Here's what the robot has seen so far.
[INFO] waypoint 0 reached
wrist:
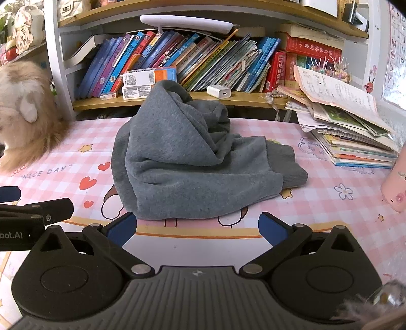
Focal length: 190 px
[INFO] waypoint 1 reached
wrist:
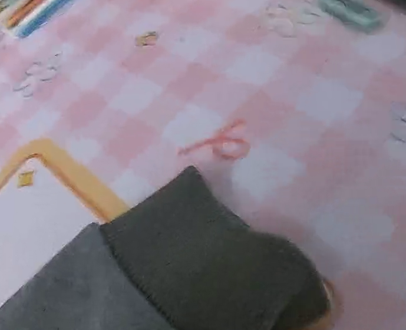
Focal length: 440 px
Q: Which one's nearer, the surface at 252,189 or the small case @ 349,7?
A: The surface at 252,189
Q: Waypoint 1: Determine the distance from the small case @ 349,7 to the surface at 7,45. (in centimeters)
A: 30 cm
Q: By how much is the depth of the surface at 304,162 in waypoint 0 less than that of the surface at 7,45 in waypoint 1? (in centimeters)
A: 6 cm
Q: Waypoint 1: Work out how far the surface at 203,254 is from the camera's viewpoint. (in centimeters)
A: 18 cm
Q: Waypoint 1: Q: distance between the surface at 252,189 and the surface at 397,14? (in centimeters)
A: 15 cm
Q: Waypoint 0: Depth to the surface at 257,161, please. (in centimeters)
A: 27 cm
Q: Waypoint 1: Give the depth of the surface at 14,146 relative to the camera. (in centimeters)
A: 28 cm
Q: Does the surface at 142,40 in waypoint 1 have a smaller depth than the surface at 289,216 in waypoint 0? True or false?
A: False
